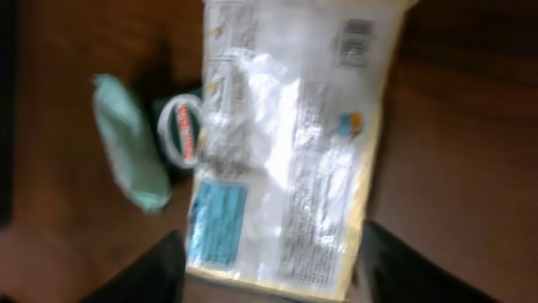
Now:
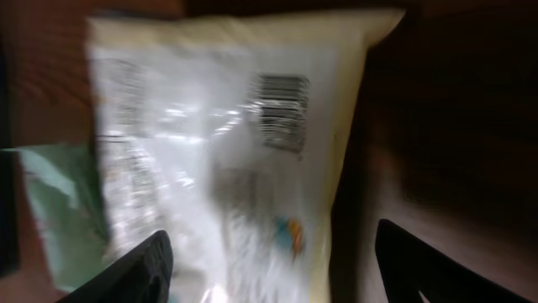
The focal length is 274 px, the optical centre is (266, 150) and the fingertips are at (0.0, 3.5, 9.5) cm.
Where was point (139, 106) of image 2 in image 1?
[251, 35]
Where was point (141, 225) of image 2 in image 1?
[231, 127]
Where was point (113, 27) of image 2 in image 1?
out of view
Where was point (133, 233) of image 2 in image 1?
[223, 134]
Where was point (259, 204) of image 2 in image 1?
[328, 106]
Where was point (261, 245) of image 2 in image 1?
[325, 136]
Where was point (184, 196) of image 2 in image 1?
[271, 101]
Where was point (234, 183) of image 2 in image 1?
[313, 91]
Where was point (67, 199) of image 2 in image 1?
[131, 127]
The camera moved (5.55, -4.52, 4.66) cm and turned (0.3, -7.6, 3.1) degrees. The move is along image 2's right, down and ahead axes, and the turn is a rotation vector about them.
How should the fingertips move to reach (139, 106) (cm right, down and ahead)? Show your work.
Match in image 1: (251, 35)
Lens distortion: small
Corrected for the turn = (251, 35) rotated by (-0.3, 7.6, -3.1) degrees = (281, 37)
Parallax in x = 281 − 139 = 142 px
Pixels from centre = 281 − 266 = 15 px
Depth = (focal length × move right − pixels from centre × move ahead) / parallax = (274 × 5.55 − 15 × 4.66) / 142 = (1520.7 − 69.9) / 142 = 1450.8 / 142 = 10.2 cm
Right of the camera = (x − centre x) × depth / focal length = (139 − 266) × 10.2 / 274 = -4.7 cm
Down from the camera = (y − centre y) × depth / focal length = (106 − 150) × 10.2 / 274 = -1.6 cm
From the fingertips = (right, down, depth) − fingertips = (-4.7, -1.6, 10.2) − (0.0, 3.5, 9.5) = (-4.7, -5.1, 0.7) cm
Between the fingers? no
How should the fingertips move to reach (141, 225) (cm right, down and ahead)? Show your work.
Match in image 1: (231, 127)
Lens distortion: small
Corrected for the turn = (231, 127) rotated by (-0.3, 7.6, -3.1) degrees = (266, 130)
Parallax in x = 266 − 141 = 125 px
Pixels from centre = 266 − 266 = 0 px
Depth = (focal length × move right − pixels from centre × move ahead) / parallax = (274 × 5.55 − 0 × 4.66) / 125 = (1520.7 − 0) / 125 = 1520.7 / 125 = 12.2 cm
Right of the camera = (x − centre x) × depth / focal length = (141 − 266) × 12.2 / 274 = -5.6 cm
Down from the camera = (y − centre y) × depth / focal length = (225 − 150) × 12.2 / 274 = 3.3 cm
From the fingertips = (right, down, depth) − fingertips = (-5.6, 3.3, 12.2) − (0.0, 3.5, 9.5) = (-5.6, -0.2, 2.7) cm
Between the fingers? no
